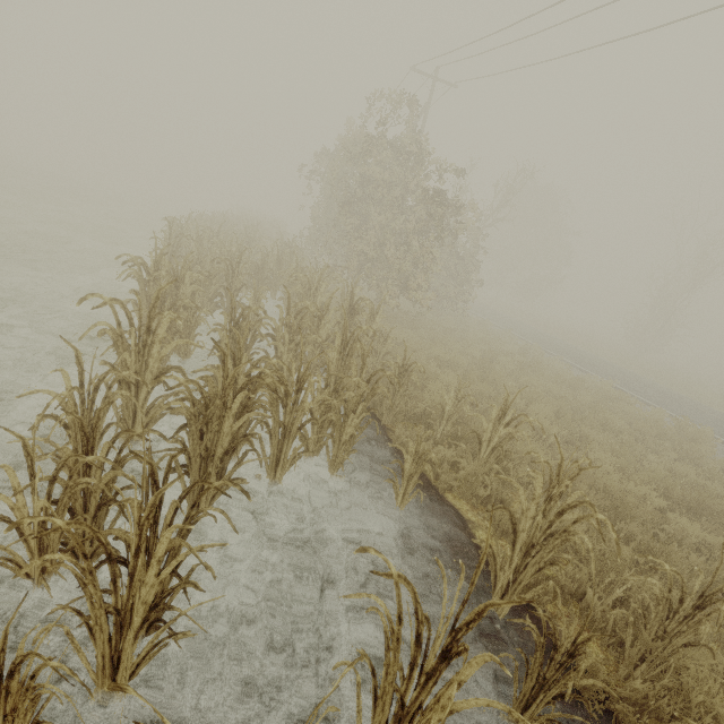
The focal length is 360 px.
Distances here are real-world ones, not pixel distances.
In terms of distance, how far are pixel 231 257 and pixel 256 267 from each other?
1123 millimetres

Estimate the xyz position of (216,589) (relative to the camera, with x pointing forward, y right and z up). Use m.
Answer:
(3.13, -1.26, -1.97)

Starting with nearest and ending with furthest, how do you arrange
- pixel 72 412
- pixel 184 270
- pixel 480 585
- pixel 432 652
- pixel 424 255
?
pixel 432 652, pixel 72 412, pixel 480 585, pixel 184 270, pixel 424 255

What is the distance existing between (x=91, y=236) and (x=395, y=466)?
1523 centimetres

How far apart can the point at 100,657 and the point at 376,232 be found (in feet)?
49.9

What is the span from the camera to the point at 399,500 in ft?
15.0

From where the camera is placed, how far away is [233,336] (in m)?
5.47

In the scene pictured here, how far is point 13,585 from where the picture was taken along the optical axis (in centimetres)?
273

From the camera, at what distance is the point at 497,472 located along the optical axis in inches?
215

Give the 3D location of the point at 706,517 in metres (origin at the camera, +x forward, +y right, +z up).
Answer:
(6.36, 6.05, -2.73)

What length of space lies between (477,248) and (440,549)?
61.5 feet

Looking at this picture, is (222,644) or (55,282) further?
(55,282)

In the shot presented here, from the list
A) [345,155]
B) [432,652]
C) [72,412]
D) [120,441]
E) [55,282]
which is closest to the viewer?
[432,652]

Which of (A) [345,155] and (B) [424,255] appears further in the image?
(A) [345,155]

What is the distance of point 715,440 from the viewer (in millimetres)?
12133

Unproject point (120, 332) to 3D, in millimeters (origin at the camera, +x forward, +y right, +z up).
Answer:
(3783, -2524, 313)

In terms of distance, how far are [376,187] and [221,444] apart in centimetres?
1253

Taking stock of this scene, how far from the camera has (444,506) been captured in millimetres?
4895

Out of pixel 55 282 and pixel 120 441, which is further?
pixel 55 282

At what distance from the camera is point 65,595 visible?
2.77 metres

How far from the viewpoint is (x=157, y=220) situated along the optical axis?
2409 cm
